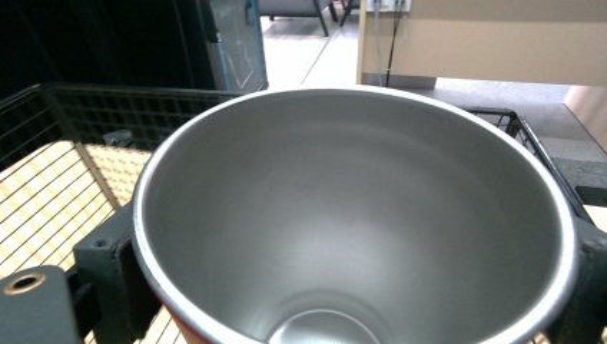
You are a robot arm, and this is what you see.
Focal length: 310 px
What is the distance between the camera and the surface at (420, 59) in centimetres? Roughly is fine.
135 cm

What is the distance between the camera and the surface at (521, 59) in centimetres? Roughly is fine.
127 cm

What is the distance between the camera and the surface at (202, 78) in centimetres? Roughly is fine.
130 cm

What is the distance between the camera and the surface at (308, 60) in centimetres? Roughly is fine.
249 cm

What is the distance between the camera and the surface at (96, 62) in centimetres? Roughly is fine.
124 cm

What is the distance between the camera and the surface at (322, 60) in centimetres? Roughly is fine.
247 cm

